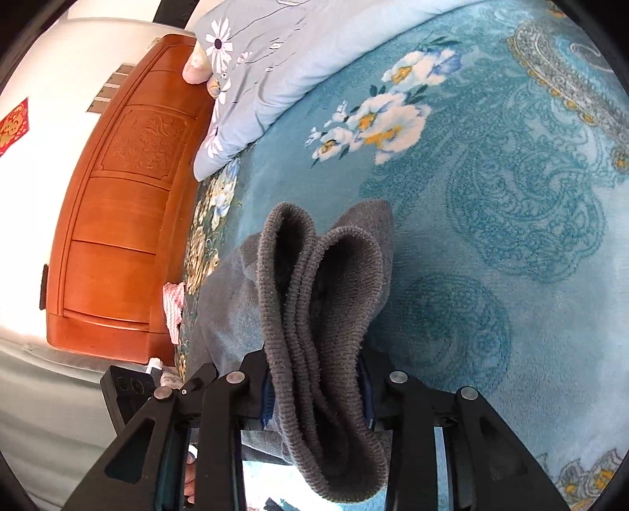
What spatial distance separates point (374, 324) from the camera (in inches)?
7.17

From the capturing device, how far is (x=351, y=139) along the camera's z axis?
24.6 centimetres

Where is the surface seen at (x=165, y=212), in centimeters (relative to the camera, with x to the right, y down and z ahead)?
(-58.2, -22.6, 80.5)

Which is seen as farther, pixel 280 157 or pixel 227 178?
pixel 227 178

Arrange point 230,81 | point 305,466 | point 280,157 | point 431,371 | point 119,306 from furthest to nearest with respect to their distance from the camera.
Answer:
point 119,306 > point 230,81 > point 280,157 > point 431,371 > point 305,466

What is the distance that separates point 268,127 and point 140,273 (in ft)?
2.296

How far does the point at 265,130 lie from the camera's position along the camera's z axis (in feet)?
1.445

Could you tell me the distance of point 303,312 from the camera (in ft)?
0.295

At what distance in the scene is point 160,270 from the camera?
78.9 cm

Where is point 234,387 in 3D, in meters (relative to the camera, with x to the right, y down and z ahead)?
(-0.027, 0.040, 0.071)

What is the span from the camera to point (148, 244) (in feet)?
2.483

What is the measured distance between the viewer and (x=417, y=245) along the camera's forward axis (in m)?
0.166

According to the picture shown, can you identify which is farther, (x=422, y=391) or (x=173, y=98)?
(x=173, y=98)

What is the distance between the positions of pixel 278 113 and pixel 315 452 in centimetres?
48.8

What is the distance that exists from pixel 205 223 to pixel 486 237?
0.715m

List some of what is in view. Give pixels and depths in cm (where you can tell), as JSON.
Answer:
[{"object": "light blue quilt", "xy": [295, 59]}, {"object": "pink cloth", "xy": [172, 306], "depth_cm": 73.5}, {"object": "blanket", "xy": [491, 235], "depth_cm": 12.2}, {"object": "wooden headboard", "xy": [118, 217], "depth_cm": 67.3}, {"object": "garment", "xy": [321, 283]}]

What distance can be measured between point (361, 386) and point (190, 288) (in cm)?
73.8

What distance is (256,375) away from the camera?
81 millimetres
